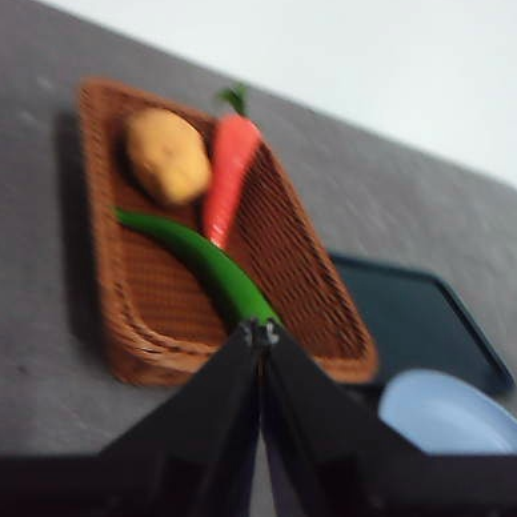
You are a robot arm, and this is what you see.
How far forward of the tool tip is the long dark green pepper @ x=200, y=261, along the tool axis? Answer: 290 mm forward.
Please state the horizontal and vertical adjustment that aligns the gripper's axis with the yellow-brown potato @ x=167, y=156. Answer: The sideways and vertical offset from the gripper's axis to the yellow-brown potato @ x=167, y=156 is 73 mm to the left and 50 mm down.
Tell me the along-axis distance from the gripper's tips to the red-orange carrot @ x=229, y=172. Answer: About 383 mm, forward only.
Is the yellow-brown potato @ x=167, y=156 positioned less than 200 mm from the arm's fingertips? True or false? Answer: False.
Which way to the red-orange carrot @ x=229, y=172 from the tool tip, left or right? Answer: It's left for the red-orange carrot @ x=229, y=172.
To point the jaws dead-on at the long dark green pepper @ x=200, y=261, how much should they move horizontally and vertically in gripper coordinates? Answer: You'd move 44 mm to the left and 115 mm down.
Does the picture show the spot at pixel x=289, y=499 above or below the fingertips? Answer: In the picture, the spot at pixel x=289, y=499 is below the fingertips.
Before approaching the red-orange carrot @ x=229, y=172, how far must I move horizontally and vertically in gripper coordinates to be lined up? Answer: The in-plane displacement from the gripper axis to the red-orange carrot @ x=229, y=172 amounts to 26 mm to the left and 74 mm down.
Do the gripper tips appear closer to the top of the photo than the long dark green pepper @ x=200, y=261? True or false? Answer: False.
